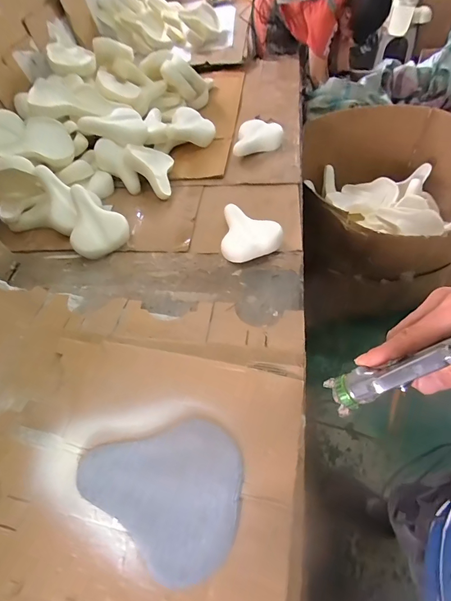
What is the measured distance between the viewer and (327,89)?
1.922m

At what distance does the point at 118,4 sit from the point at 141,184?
1.738 meters

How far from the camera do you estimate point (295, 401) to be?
2.268 ft

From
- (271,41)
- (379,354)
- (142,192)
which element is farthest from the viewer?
(271,41)

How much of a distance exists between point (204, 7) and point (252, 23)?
0.334 meters

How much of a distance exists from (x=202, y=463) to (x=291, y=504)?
0.577ft

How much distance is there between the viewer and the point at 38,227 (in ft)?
4.108

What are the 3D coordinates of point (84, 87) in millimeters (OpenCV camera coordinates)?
(-615, -925, 1429)

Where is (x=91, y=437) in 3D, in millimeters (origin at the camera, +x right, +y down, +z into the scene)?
(-283, 288, 683)

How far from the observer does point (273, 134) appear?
1.440 m

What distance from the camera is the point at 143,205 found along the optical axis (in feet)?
4.157

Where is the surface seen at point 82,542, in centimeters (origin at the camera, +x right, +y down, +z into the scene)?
(-25.4, 43.2, 57.6)

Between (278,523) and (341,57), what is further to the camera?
(341,57)

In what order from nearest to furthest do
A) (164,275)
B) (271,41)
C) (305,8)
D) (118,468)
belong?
(118,468)
(164,275)
(305,8)
(271,41)

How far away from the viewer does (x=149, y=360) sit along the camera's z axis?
0.766 m

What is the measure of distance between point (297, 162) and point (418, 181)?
0.733m

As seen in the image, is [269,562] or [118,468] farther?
[118,468]

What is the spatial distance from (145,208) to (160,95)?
850 millimetres

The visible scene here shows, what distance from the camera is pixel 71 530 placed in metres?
0.588

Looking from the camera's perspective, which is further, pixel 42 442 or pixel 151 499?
pixel 42 442

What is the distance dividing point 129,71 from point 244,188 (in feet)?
3.340

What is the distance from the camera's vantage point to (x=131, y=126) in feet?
4.484

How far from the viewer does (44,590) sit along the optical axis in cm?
53.7
